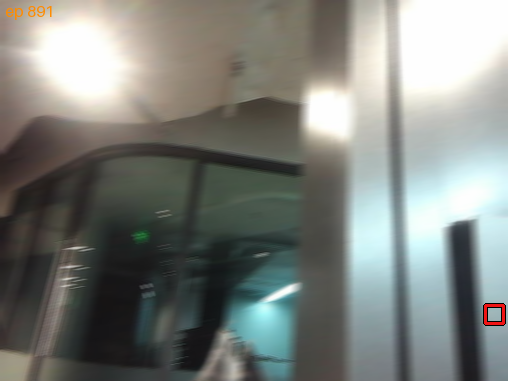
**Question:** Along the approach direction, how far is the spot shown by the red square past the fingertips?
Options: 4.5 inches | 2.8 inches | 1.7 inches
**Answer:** 2.8 inches

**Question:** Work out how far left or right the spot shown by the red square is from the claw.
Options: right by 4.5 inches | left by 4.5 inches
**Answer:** right by 4.5 inches

